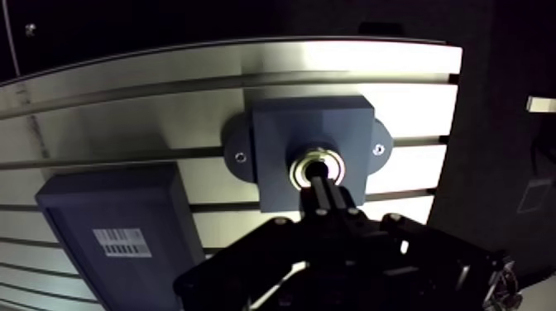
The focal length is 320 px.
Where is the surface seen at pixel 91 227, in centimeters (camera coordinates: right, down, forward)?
(-15.8, 6.3, 25.2)

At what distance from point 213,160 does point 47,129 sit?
14.0cm

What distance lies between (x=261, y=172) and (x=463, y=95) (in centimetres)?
135.6

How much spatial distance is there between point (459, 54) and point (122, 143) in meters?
0.256

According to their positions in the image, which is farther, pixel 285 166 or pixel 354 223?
pixel 285 166

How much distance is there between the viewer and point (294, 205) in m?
0.216

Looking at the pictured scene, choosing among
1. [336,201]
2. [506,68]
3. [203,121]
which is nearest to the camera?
[336,201]

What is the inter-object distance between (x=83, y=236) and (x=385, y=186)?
27.3 cm

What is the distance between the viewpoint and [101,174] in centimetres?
22.6

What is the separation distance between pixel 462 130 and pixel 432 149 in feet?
4.340

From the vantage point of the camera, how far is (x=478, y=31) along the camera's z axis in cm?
104.4

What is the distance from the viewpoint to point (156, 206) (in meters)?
0.240

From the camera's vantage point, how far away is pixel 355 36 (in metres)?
0.192

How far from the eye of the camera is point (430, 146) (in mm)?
225

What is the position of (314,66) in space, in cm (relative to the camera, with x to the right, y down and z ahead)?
(3.1, -5.9, 19.5)

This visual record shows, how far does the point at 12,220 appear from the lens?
0.853ft

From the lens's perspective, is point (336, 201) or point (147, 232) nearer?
point (336, 201)

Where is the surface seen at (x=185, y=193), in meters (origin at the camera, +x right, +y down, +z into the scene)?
(-0.062, 0.027, 0.240)

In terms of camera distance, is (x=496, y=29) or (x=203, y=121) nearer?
(x=203, y=121)

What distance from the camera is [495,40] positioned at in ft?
3.472

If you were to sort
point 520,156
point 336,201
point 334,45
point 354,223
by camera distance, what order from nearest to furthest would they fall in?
1. point 354,223
2. point 336,201
3. point 334,45
4. point 520,156

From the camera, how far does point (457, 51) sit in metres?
0.188
